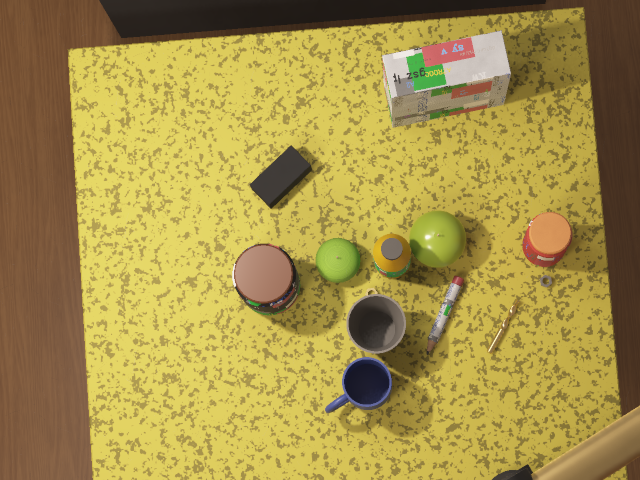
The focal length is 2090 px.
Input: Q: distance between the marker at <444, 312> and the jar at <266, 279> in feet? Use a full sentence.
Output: From the marker at <444, 312> to the jar at <266, 279> it is 0.9 feet.
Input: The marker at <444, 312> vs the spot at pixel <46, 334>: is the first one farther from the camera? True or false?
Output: False.
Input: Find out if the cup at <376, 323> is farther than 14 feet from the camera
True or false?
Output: False.
